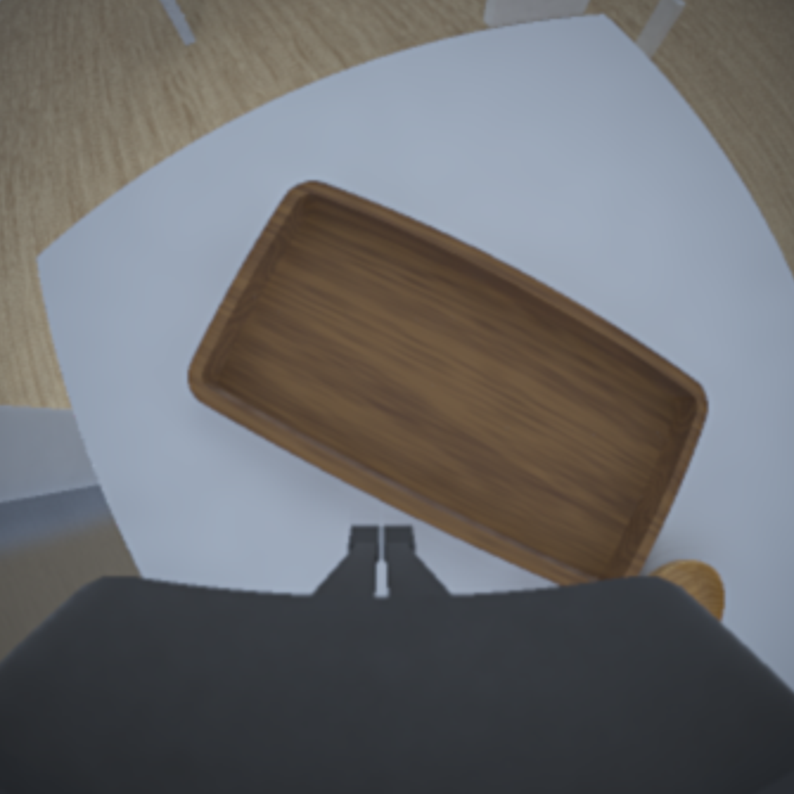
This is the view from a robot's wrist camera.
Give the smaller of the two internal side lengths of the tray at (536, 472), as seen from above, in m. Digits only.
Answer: 0.121
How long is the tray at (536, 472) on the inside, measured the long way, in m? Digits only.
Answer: 0.256
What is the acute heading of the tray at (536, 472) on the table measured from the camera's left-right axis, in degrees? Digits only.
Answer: 27
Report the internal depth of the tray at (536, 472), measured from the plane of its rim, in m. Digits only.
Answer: 0.023
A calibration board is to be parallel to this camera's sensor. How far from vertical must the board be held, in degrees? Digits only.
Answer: 86
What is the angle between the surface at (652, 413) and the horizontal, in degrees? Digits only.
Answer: 0
